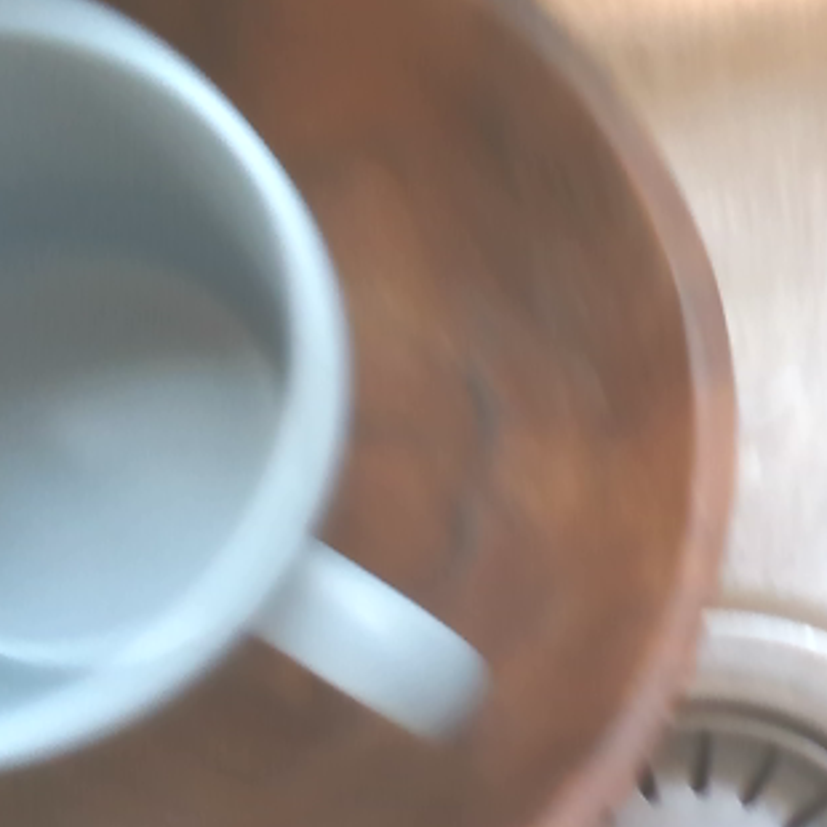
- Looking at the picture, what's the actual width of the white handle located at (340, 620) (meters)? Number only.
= 0.013
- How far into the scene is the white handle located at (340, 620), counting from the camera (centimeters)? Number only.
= 18.9
